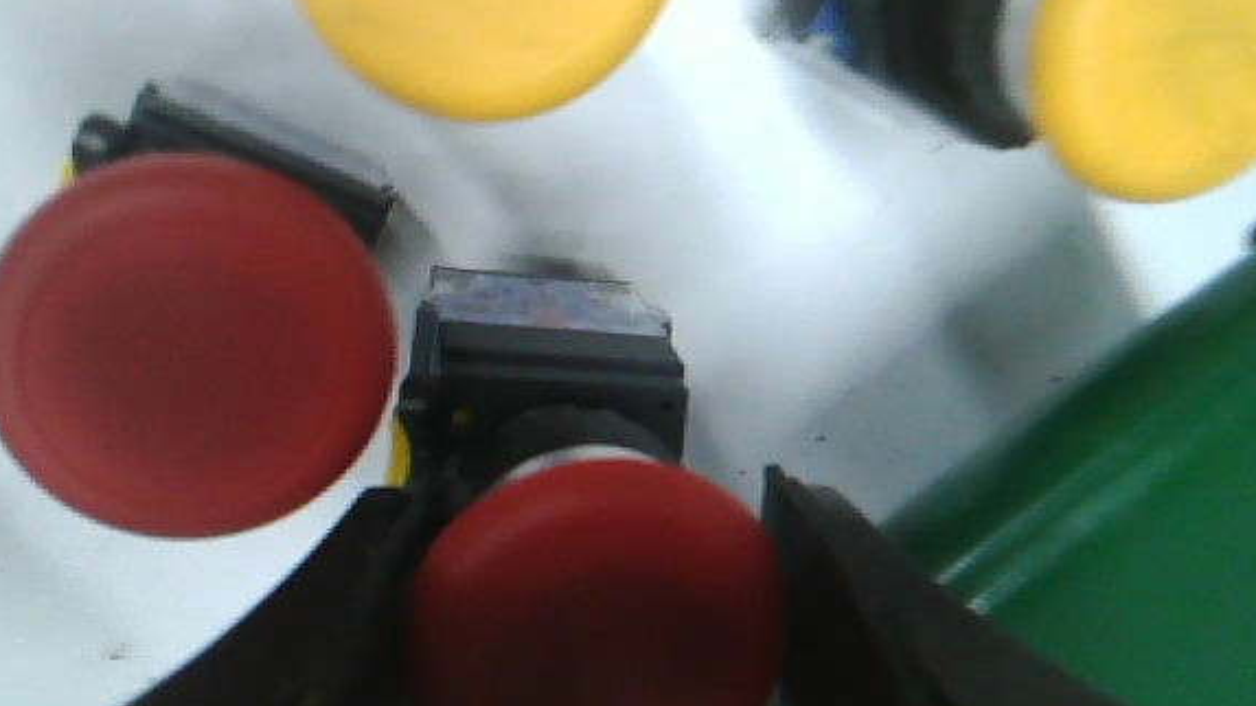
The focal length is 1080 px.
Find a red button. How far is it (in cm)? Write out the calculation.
Location: (187, 323)
Opposite edges: (44, 205), (324, 486)
Apparent span = √((324 - 44)² + (486 - 205)²) = 397 px
Real span ≈ 3.7 cm
Distance from the camera = focal length × real span / apparent span = 1080 × 3.7 / 397 = 10.1 cm
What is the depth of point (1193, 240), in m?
0.215
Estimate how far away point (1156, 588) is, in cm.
14.9
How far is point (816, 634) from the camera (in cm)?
9.5
